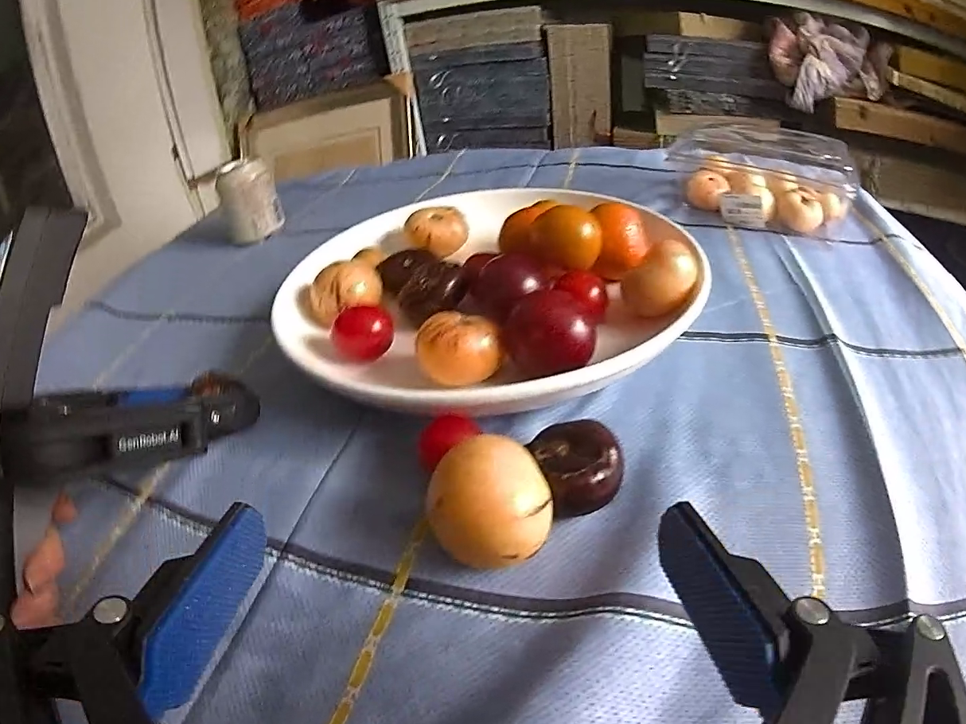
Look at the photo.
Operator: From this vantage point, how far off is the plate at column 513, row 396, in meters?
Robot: Close to 0.182 m.
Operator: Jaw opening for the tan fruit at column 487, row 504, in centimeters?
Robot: I'd estimate 4.1 cm.
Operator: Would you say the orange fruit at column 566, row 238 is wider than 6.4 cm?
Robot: No.
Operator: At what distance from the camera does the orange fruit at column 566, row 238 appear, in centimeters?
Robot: It's roughly 24.9 cm from the lens.
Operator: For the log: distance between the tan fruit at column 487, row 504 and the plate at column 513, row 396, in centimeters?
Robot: About 4.8 cm.
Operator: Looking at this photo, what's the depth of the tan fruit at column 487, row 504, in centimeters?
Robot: 14.8 cm, roughly.
